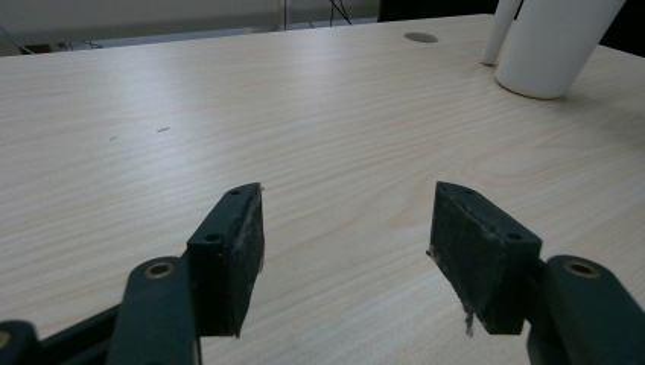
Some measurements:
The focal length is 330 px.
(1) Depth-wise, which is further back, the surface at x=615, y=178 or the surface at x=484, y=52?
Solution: The surface at x=484, y=52.
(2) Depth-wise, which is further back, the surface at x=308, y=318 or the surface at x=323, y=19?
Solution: The surface at x=323, y=19.
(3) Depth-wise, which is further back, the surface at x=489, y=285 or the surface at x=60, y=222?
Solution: The surface at x=60, y=222.
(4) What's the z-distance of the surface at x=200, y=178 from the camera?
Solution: About 20.6 centimetres.
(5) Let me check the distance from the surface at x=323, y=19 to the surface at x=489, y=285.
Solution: About 171.0 centimetres.
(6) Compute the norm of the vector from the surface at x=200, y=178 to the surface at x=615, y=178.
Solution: It comes to 28.5 centimetres.
